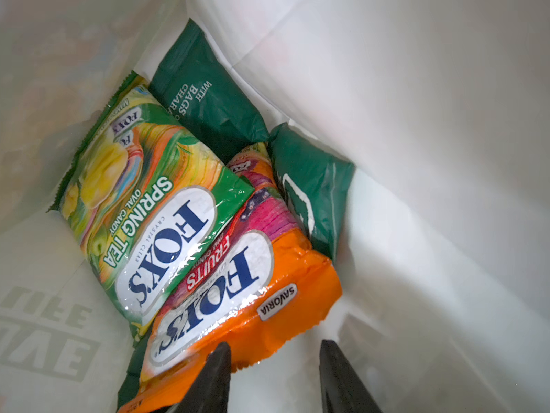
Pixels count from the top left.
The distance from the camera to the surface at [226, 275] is 12.4 cm.
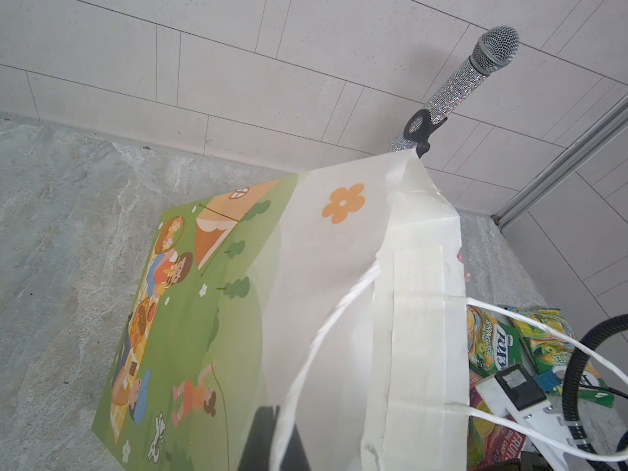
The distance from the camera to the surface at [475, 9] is 54.7 cm.
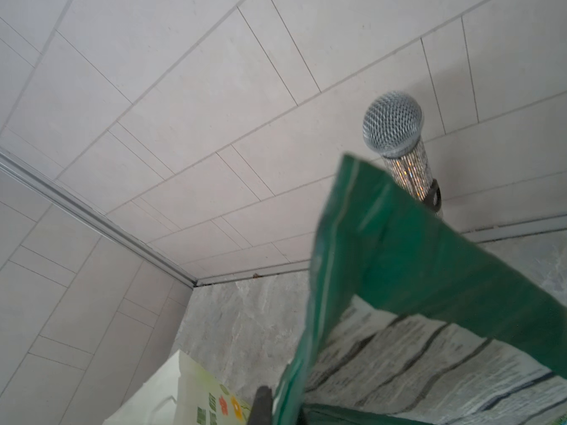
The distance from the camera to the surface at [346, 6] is 31.3 cm.
